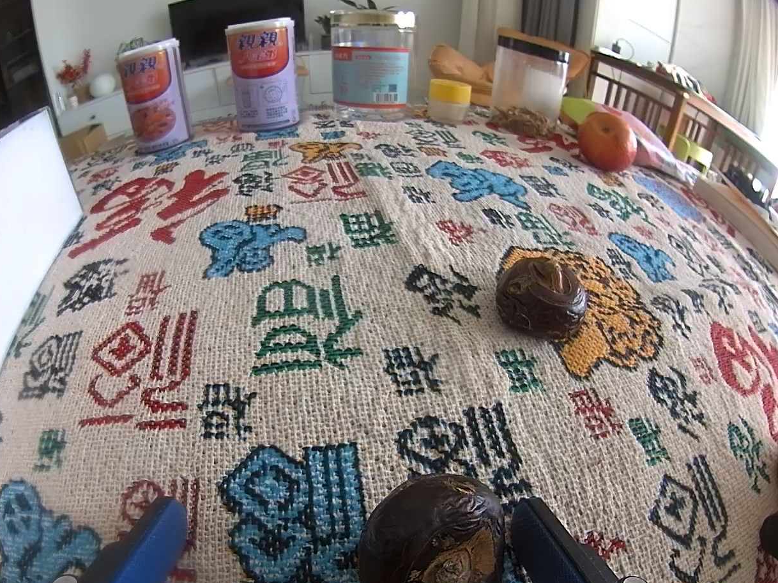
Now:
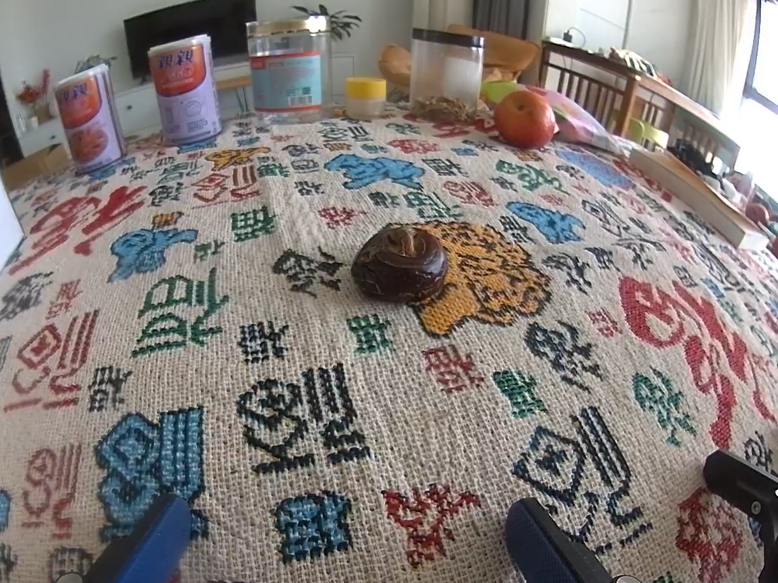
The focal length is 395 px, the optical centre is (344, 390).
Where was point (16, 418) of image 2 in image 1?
[99, 436]
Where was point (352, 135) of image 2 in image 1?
[443, 140]
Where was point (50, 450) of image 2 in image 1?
[153, 483]
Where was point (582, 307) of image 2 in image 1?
[687, 353]
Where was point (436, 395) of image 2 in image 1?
[586, 441]
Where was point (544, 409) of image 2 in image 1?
[668, 457]
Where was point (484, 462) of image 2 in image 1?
[629, 509]
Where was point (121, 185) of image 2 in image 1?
[196, 169]
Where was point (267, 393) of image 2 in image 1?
[429, 432]
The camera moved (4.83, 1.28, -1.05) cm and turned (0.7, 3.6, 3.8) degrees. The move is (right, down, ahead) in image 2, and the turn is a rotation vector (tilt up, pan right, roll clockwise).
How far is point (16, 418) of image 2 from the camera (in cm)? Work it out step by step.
Same point in image 1: (99, 436)
Lens distortion: too large to triangulate
Depth by eye ≈ 13.2 cm
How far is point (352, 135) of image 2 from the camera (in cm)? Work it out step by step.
Same point in image 1: (443, 140)
Lens distortion: too large to triangulate
Depth by eye ≈ 32.0 cm
